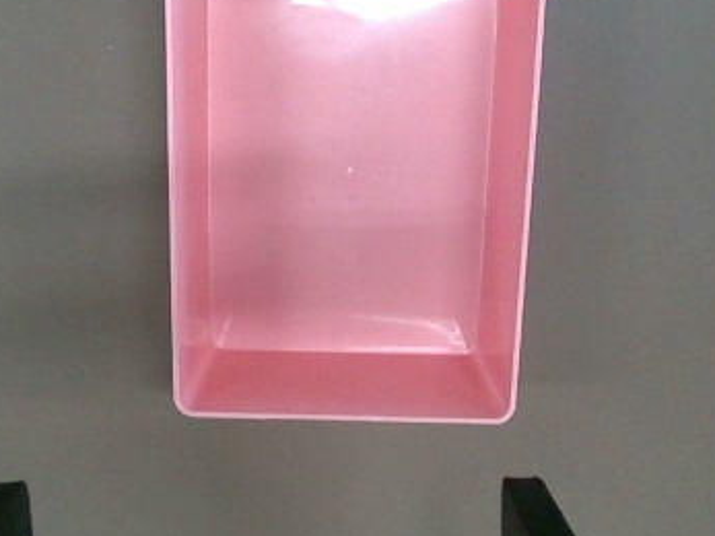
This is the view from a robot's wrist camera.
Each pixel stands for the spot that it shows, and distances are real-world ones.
Measured point to point, the spot at (625, 353) and the spot at (421, 97) are 269 millimetres apart.
The distance from the camera to the spot at (421, 97) is 605 millimetres.
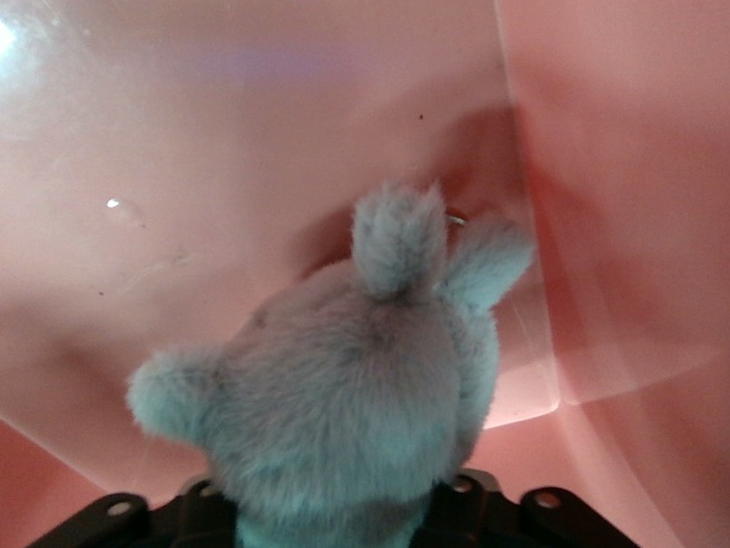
Measured point to point, the spot at (331, 163) and the spot at (137, 411) are 78 millimetres apart.
The distance from the camera to the spot at (347, 303) is 118 millimetres.
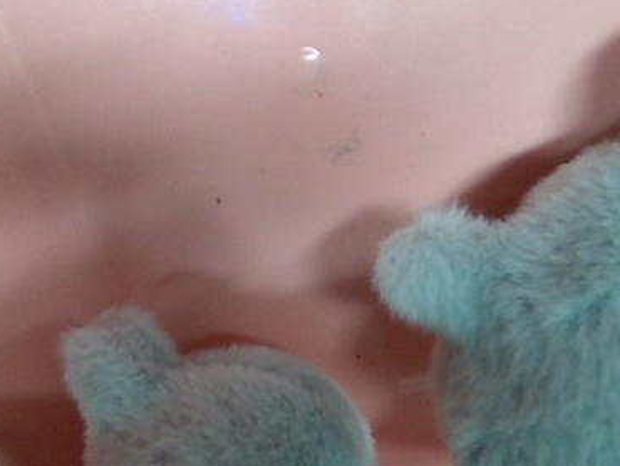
Measured point to point, the spot at (592, 193) and the spot at (166, 367) are 92 millimetres apart.
The distance from the camera to the spot at (592, 193) is 121 millimetres.
